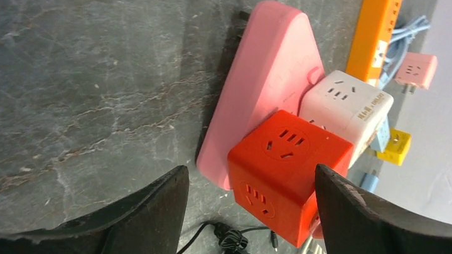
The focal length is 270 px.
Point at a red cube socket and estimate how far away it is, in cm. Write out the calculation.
Pixel: (274, 158)
Edge pixels: (255, 215), (312, 124)
Apparent size = √((312 - 255)² + (215 - 124)²) = 107 px
True size ≈ 7.0 cm
Distance = focal length · true size / apparent size = 270 · 7.0 / 107 = 17.7 cm
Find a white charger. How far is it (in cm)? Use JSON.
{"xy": [344, 105], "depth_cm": 19.7}
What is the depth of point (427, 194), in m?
0.75
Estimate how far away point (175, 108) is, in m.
0.18
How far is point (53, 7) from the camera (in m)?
0.12
